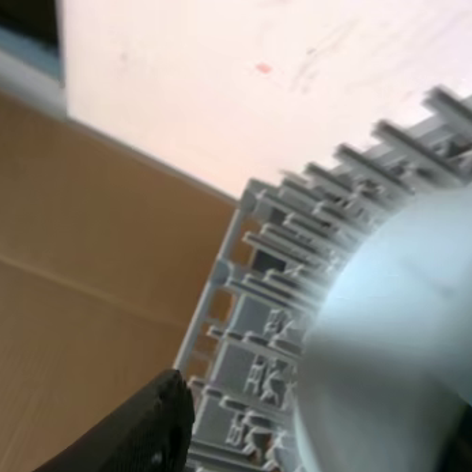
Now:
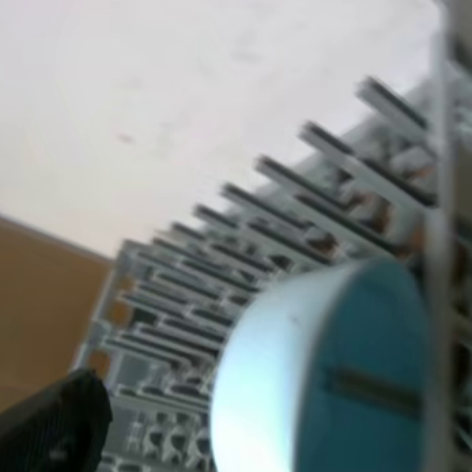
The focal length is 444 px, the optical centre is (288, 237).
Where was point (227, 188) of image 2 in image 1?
[381, 126]
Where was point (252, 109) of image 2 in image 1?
[416, 28]
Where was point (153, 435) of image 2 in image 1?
[272, 381]
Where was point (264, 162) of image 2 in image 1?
[436, 95]
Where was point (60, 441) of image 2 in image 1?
on the gripper
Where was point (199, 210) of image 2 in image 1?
[341, 150]
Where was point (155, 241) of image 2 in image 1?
[285, 182]
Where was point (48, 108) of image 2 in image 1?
[186, 33]
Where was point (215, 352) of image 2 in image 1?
hidden
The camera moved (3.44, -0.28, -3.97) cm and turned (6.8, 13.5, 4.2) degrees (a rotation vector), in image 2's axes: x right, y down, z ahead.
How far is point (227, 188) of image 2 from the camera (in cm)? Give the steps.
In image 1: (381, 126)
Lens distortion: small
With the camera's turn undone = (381, 126) rotated by (-6.8, -13.5, -4.2) degrees = (268, 180)
Parallax in x = 268 - 227 = 41 px
Pixels from centre = 268 - 288 = -20 px
Depth = (focal length × move right - pixels from centre × move ahead) / parallax = (444 × 3.44 - (-20) × (-3.97)) / 41 = (1527.36 - 79.4) / 41 = 1447.96 / 41 = 35.3 cm
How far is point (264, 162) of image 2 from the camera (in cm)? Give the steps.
In image 1: (436, 95)
Lens distortion: small
With the camera's turn undone = (436, 95) rotated by (-6.8, -13.5, -4.2) degrees = (316, 150)
Parallax in x = 316 - 264 = 52 px
Pixels from centre = 316 - 288 = 28 px
Depth = (focal length × move right - pixels from centre × move ahead) / parallax = (444 × 3.44 - 28 × (-3.97)) / 52 = (1527.36 - (-111.16)) / 52 = 1638.52 / 52 = 31.5 cm
